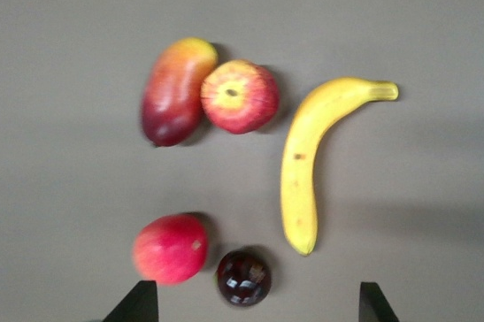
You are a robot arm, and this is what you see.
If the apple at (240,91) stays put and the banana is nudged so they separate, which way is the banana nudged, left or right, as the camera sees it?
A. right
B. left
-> A
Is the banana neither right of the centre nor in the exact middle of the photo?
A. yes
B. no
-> B
